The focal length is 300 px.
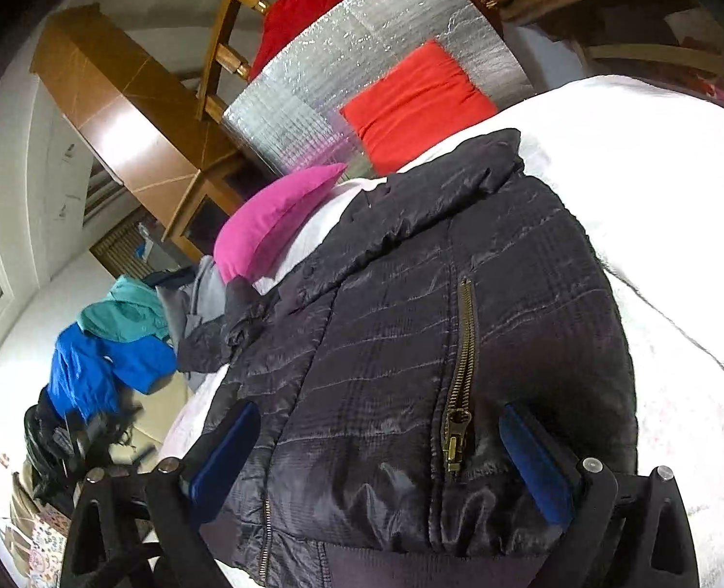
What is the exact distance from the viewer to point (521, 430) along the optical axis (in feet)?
0.256

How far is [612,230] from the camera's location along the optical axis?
0.147 m

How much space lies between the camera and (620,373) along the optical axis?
81mm

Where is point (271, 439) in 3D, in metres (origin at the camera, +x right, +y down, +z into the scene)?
(-0.078, 0.121, 0.221)

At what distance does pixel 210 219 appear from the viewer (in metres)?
1.015

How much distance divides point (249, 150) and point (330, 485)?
45.90 inches

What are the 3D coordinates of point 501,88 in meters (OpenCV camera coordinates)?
(0.404, -0.630, 0.664)

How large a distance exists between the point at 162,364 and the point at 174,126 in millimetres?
862

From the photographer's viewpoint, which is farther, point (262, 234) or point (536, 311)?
point (262, 234)

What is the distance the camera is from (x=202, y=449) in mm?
69

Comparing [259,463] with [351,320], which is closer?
[259,463]

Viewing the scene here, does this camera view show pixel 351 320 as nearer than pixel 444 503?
No

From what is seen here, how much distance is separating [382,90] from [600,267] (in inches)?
34.32

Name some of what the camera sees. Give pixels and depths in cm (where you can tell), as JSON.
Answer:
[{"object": "white blanket", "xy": [664, 215]}, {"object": "brass pocket zipper", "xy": [462, 370], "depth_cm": 14.2}, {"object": "black quilted jacket", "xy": [397, 341], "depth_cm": 19.9}, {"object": "silver quilted mat", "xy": [334, 85], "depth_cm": 80.6}]

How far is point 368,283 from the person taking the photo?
0.980ft

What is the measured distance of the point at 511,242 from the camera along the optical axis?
0.177m

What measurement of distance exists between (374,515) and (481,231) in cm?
20.0

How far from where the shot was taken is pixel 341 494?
5.11 inches
